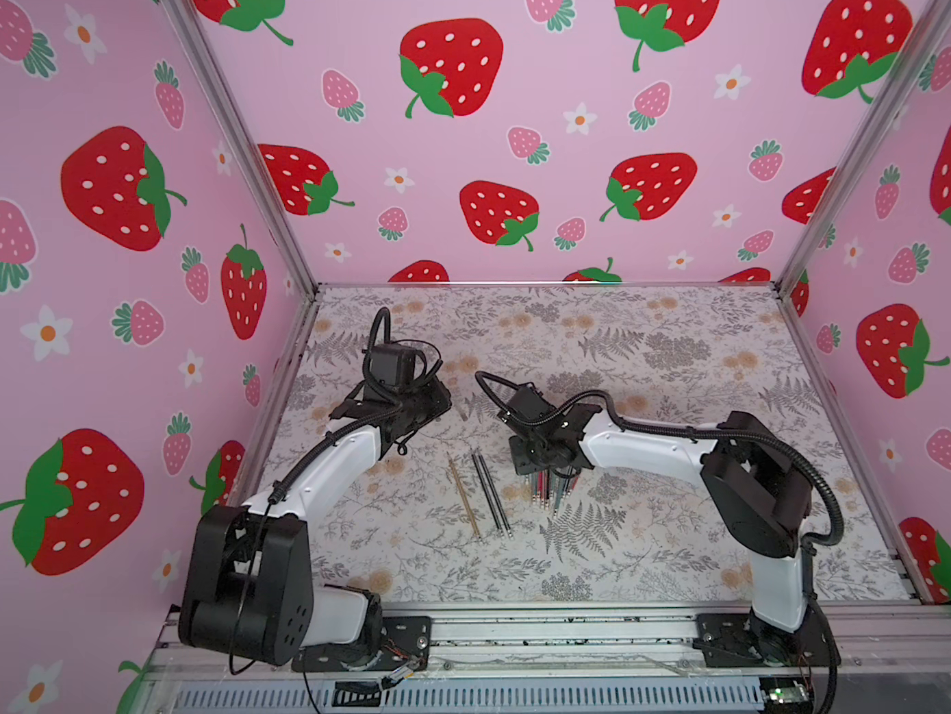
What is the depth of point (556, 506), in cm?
89.1
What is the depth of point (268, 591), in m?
0.423
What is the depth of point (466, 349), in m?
1.121
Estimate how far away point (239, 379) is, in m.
0.993
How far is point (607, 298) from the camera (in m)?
1.222
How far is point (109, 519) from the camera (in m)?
0.672
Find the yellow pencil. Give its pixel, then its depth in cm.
(473, 521), 87.4 cm
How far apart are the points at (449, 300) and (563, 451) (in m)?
0.644
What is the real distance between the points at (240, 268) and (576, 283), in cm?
75.4
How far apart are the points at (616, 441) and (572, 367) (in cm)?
48.2
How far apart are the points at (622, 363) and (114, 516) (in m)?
0.898
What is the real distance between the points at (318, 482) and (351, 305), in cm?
75.6
